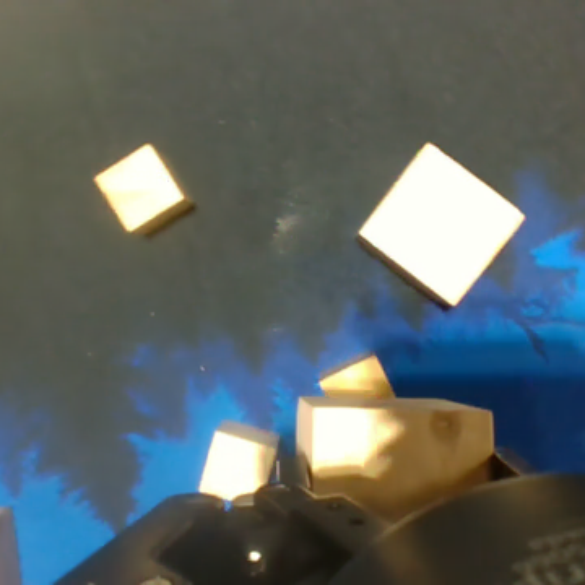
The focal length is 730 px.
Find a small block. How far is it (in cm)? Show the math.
Pixel: (359, 381)
Edge pixels: (322, 377), (385, 377)
Size in the image = 385 - 322 = 63 px
Actual size ≈ 2.9 cm
Distance = focal length · actual size / size in the image = 730 · 2.9 / 63 = 33.6 cm
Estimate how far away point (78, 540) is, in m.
0.38
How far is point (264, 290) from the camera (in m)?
0.37
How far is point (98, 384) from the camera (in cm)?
37.3
